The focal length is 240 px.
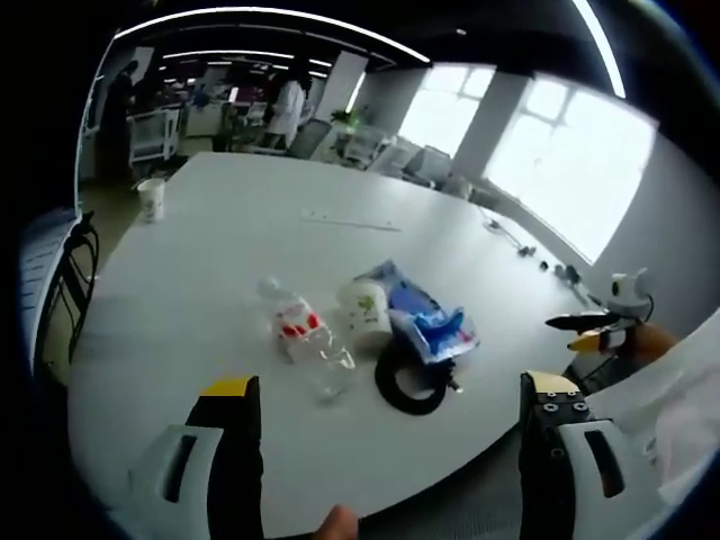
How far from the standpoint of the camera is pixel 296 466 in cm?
17.3

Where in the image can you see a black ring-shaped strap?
(411,381)

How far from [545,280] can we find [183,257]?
4.220 feet

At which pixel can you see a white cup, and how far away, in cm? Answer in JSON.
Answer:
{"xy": [366, 306], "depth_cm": 31.6}

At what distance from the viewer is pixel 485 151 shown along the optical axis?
252.4 cm

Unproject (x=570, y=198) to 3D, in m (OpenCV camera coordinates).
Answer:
(1.956, -0.812, 1.796)

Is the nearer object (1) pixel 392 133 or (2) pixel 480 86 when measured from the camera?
(2) pixel 480 86

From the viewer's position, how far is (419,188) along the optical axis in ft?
4.233

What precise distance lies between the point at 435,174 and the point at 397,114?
8.754ft

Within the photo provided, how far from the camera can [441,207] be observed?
3.668 feet

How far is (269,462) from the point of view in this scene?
16.5 centimetres

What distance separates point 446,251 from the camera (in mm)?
708

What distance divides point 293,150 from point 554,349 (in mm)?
1902

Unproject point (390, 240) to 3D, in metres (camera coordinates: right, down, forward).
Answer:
(0.024, -0.098, 0.629)

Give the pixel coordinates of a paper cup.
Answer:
(150, 198)

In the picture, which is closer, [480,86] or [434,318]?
[434,318]

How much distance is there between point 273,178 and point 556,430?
34.17 inches

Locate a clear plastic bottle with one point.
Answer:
(302, 332)

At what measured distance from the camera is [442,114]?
3.107 metres

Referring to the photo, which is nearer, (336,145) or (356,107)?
(336,145)

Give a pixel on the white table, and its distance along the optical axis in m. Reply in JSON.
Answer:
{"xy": [225, 225], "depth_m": 0.422}

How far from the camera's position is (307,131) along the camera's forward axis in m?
1.453
